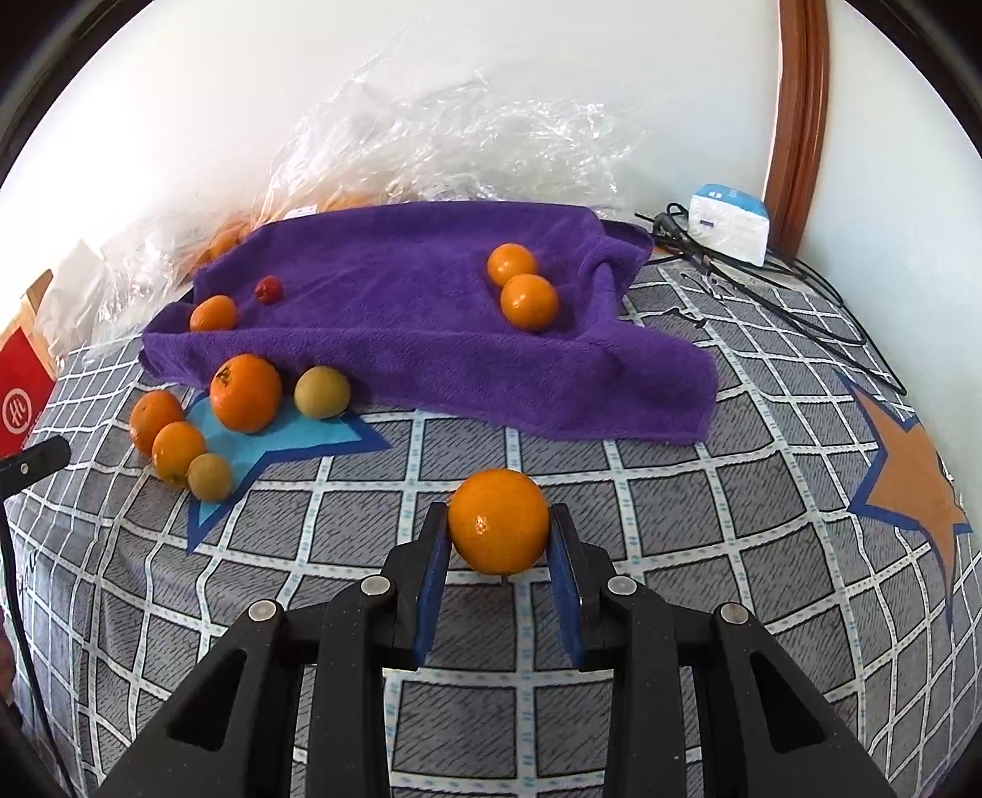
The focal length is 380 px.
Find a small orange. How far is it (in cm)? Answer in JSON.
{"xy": [499, 511], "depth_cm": 10.0}
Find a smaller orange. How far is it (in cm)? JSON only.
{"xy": [509, 261], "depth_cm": 22.2}
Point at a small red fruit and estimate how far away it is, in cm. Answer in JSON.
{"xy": [270, 289], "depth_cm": 24.0}
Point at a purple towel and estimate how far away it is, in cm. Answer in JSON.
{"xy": [390, 298], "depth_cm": 23.7}
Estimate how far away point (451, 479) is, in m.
0.152
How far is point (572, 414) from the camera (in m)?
0.157
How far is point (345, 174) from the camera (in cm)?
34.5
